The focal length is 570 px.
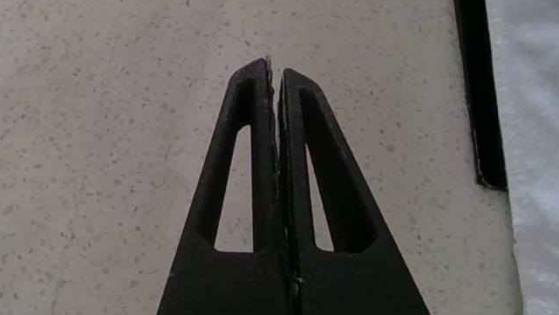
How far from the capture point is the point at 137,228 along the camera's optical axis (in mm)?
301

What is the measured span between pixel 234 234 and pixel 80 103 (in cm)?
12.0

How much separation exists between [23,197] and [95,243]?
0.160 ft

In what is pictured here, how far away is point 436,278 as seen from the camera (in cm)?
31.1

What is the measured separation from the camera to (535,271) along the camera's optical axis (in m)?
0.32

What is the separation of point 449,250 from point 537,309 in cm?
4.9

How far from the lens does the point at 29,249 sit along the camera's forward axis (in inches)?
11.38

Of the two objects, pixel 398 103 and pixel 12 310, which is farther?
pixel 398 103

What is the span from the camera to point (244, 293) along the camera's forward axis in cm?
8.2

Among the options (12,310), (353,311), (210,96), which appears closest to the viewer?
(353,311)

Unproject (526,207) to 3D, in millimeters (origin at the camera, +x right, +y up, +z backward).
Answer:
(133, -26, -331)

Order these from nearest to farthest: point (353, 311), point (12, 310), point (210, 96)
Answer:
1. point (353, 311)
2. point (12, 310)
3. point (210, 96)

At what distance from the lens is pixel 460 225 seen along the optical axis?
1.067ft

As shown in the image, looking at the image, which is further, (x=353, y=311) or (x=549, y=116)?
(x=549, y=116)

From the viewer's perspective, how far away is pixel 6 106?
0.32 metres

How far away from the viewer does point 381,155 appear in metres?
0.34

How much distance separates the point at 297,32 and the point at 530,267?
0.615 ft

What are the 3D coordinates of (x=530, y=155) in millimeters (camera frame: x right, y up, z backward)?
(140, 2, -339)

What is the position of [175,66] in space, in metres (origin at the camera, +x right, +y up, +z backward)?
(-0.064, 0.056, -0.344)

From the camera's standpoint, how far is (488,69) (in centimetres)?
36.7

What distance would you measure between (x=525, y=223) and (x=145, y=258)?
0.20 meters

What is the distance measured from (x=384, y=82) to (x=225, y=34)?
10.4 centimetres
